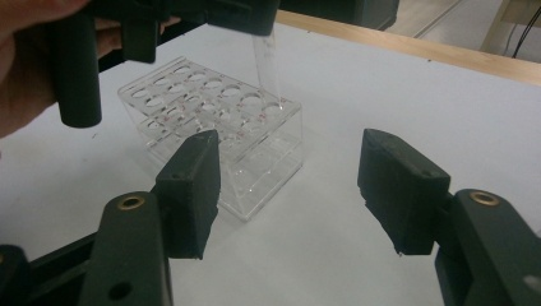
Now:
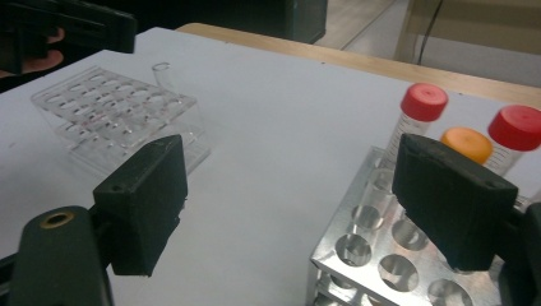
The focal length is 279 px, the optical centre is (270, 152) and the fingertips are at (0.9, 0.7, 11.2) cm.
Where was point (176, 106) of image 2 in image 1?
[277, 112]
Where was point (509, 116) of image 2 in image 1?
out of view
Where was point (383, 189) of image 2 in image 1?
out of view
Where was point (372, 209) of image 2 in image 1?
out of view
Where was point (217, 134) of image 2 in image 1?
[309, 143]
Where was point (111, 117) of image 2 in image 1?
[201, 120]
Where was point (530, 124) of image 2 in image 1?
out of view
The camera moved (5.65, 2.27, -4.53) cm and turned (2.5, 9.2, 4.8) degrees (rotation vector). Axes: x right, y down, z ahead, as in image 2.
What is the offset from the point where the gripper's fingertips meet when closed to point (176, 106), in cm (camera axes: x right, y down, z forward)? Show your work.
Same point in image 1: (277, 112)
Lens distortion: small
With the camera's turn undone = (277, 112) rotated by (-2.5, -9.2, -4.8) degrees = (229, 125)
Shift in x = 229 − 176 = 53 px
Pixels from centre = 229 − 270 = -41 px
Depth = (focal length × move right − pixels from centre × move ahead) ÷ shift = (279 × 5.65 − (-41) × (-4.53)) ÷ 53 = (1576.35 − 185.73) ÷ 53 = 1390.62 ÷ 53 = 26.2 cm
Right of the camera = (x − centre x) × depth ÷ focal length = (176 − 270) × 26.2 ÷ 279 = -8.8 cm
Down from the camera = (y − centre y) × depth ÷ focal length = (106 − 152) × 26.2 ÷ 279 = -4.3 cm
From the fingertips = (right, down, depth) − fingertips = (-8.8, -4.3, 26.2) − (0.9, 0.7, 11.2) = (-9.7, -5.0, 15.0) cm
Is that point where the fingertips would close? no
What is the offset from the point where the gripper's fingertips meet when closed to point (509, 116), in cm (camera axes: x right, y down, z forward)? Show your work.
Same point in image 1: out of view, so can't triangulate
Estimated depth ≈ 12.5 cm
Right of the camera ≈ 10.9 cm
Down from the camera ≈ -1.6 cm
From the fingertips = (right, down, depth) − fingertips = (10.9, -1.6, 12.5) − (0.9, 0.7, 11.2) = (10.0, -2.3, 1.3) cm
Is that point where the fingertips would close? no
